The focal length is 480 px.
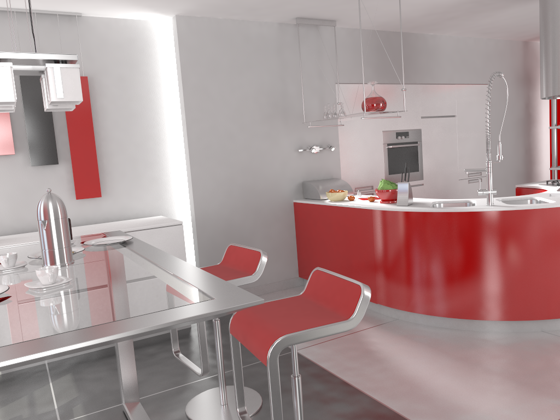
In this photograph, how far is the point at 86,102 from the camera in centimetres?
400

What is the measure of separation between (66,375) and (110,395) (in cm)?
51

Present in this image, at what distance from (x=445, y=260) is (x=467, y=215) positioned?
35 centimetres

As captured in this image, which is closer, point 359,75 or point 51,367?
point 51,367

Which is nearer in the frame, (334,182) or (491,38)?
(334,182)

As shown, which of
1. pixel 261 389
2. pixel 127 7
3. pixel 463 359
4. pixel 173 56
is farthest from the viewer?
pixel 173 56

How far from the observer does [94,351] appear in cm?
359

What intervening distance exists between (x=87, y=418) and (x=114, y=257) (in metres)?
1.29

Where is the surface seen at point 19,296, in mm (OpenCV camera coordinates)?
(-742, 247, 1380)

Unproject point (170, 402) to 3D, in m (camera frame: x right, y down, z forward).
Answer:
(-0.62, 1.09, 2.75)

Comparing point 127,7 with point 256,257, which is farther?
point 127,7

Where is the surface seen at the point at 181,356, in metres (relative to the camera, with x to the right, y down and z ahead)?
(-0.54, 0.80, 2.64)

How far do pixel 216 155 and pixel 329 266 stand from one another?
4.75 ft

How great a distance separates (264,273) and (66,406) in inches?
90.7

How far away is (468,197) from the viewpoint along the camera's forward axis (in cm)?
614

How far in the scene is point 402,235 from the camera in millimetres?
3614

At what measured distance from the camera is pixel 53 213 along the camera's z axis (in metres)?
1.74

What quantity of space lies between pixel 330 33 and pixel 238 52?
109cm

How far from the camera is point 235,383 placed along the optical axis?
1984 mm

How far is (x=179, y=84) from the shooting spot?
169 inches

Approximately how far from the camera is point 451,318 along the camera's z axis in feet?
11.4

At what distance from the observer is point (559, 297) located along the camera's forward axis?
129 inches

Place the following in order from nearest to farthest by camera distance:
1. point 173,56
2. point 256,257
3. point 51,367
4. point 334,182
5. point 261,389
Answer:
point 256,257 < point 261,389 < point 51,367 < point 173,56 < point 334,182
